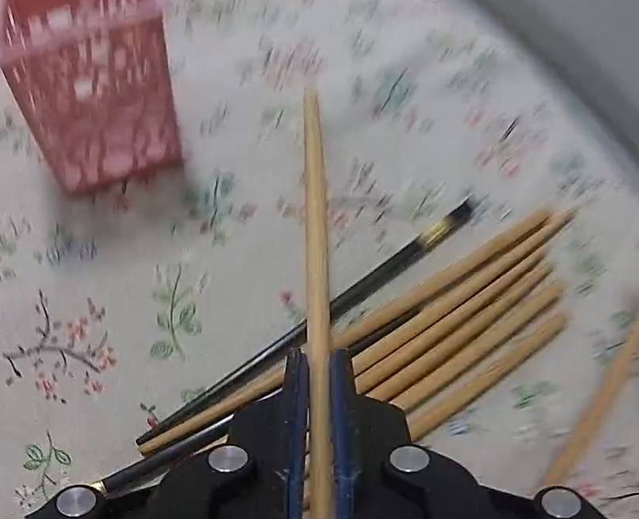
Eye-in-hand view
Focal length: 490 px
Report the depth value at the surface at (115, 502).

Approximately 72 millimetres.

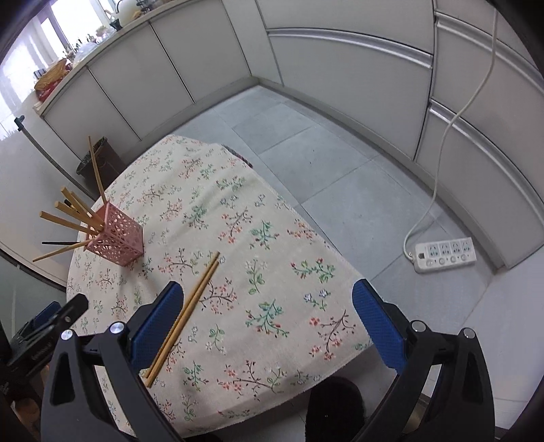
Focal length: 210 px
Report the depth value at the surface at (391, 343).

Approximately 64 millimetres.

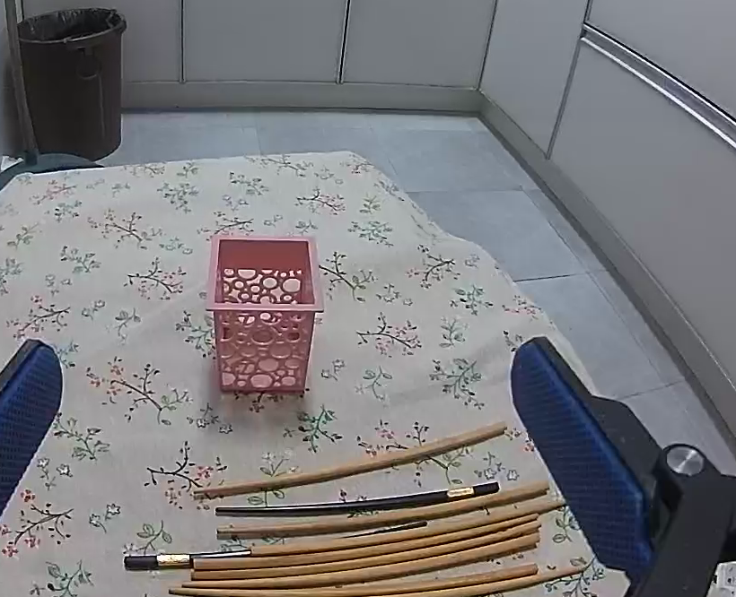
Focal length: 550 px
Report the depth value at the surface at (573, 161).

Approximately 1116 millimetres.

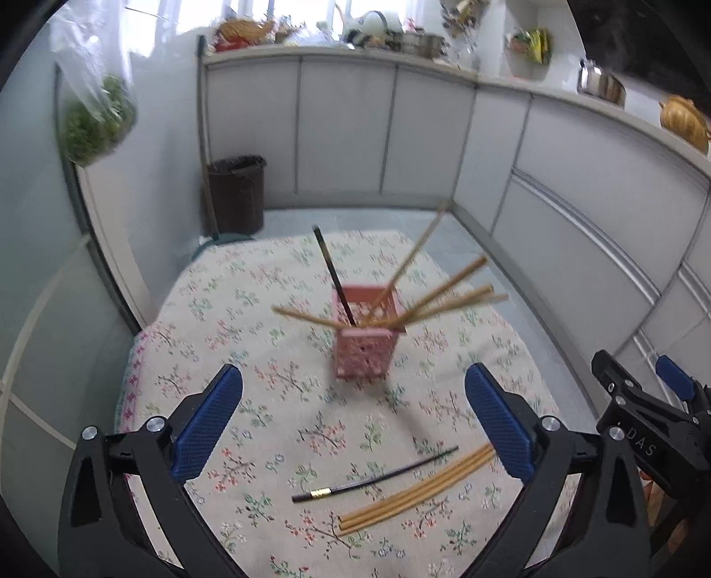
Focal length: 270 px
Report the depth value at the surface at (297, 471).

Approximately 249 millimetres.

